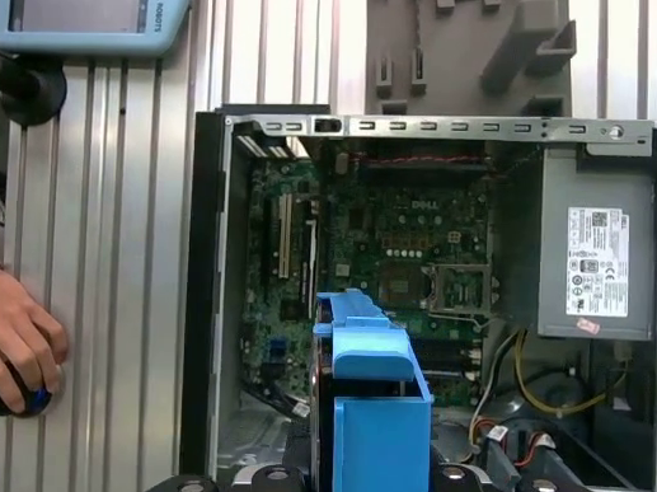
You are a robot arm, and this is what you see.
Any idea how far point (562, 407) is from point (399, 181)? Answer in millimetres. ~280 millimetres
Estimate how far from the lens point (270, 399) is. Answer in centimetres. ~47.0 centimetres
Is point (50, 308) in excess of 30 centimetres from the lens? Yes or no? yes
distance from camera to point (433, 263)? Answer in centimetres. ~50.6 centimetres
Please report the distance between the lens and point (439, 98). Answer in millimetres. ~528 millimetres
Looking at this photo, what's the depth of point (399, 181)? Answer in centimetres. ~45.7 centimetres
